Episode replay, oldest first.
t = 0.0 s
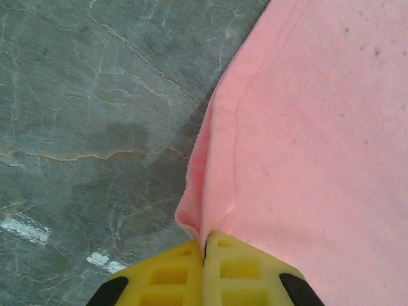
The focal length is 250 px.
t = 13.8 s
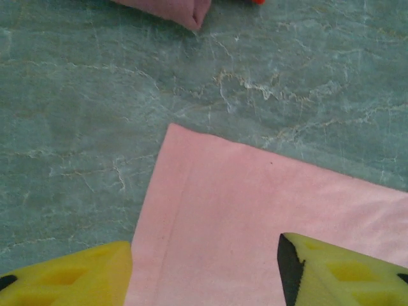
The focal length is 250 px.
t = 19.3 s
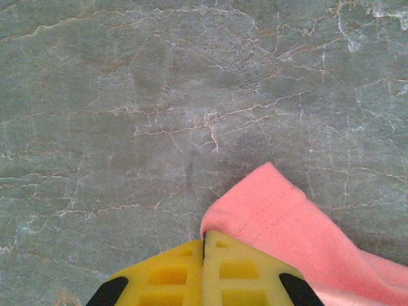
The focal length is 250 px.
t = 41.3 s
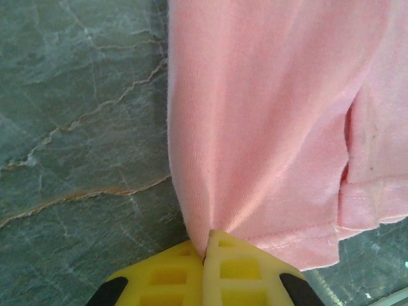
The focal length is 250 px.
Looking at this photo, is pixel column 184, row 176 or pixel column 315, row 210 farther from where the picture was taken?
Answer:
pixel column 315, row 210
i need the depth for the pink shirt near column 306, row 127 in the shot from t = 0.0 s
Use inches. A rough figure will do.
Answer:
7 inches
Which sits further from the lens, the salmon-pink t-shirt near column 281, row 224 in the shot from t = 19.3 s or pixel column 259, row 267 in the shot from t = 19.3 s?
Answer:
the salmon-pink t-shirt near column 281, row 224 in the shot from t = 19.3 s
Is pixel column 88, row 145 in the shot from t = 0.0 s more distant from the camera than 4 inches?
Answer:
yes
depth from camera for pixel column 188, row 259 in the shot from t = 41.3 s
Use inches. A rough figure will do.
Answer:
3 inches
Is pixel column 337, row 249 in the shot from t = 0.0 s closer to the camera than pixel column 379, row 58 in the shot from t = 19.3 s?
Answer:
no
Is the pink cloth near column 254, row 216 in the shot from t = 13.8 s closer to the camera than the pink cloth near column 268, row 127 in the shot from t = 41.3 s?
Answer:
no
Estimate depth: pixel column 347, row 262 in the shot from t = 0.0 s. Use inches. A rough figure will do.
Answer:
8 inches
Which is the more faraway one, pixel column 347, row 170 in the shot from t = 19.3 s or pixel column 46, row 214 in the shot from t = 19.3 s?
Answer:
pixel column 46, row 214 in the shot from t = 19.3 s
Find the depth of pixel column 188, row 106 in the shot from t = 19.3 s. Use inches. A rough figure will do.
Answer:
6 inches
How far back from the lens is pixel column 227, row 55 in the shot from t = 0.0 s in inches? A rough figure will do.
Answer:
6 inches
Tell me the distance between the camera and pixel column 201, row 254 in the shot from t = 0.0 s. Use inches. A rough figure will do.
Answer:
3 inches
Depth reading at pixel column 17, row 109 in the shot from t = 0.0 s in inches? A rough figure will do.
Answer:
5 inches
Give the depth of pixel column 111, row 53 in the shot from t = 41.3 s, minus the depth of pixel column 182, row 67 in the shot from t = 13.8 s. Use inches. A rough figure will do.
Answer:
-4 inches
